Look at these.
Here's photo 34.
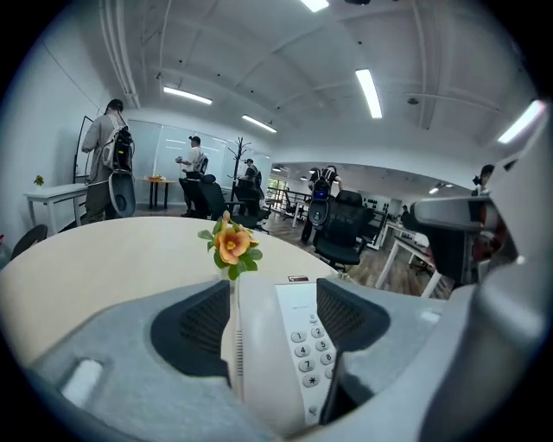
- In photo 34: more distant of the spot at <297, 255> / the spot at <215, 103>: The spot at <215, 103>
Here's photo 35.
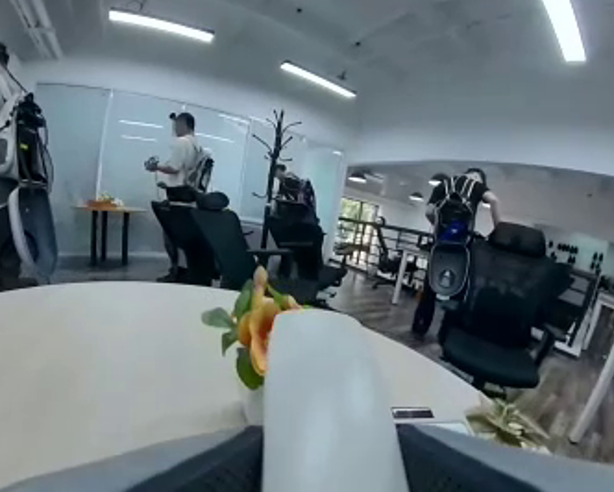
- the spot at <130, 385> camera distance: 0.9 ft
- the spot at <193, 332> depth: 1.5 ft
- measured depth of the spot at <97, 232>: 11.4 ft
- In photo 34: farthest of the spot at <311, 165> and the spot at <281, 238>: The spot at <311, 165>
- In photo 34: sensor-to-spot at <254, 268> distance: 0.7 ft
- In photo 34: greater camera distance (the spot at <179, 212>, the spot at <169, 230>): The spot at <179, 212>
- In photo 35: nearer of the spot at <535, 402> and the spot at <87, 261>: The spot at <535, 402>
